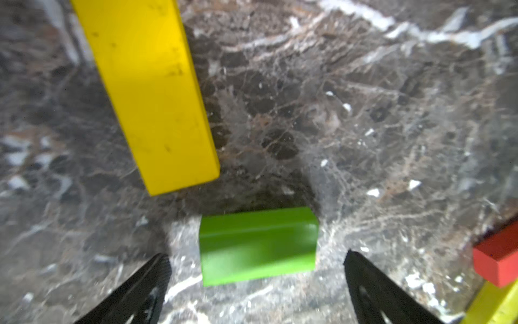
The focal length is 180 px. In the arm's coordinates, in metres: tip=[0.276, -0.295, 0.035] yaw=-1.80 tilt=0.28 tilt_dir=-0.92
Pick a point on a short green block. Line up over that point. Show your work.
Short green block: at (258, 246)
Going straight down, the gripper lands at: (255, 260)
Gap right in the image: about 0.001 m
Gap up in the image: about 0.015 m
Image right, in the arm's axes = (cos(yaw), sin(yaw)) = (cos(-1.80), sin(-1.80)) = (-0.227, -0.974)
Image up, in the arm's axes = (-sin(yaw), cos(yaw)) = (0.974, -0.227)
Move = gap right * image right + gap up * image up = 0.001 * (-0.227, -0.974) + 0.015 * (0.974, -0.227) = (0.014, -0.004) m
Target = tip + move = (0.276, -0.295) + (0.014, -0.004) = (0.290, -0.299) m
Length of the move = sqrt(0.014^2 + (-0.004)^2) = 0.015 m
Lined up to begin with (within 0.02 m)? 0.015 < 0.02, so yes
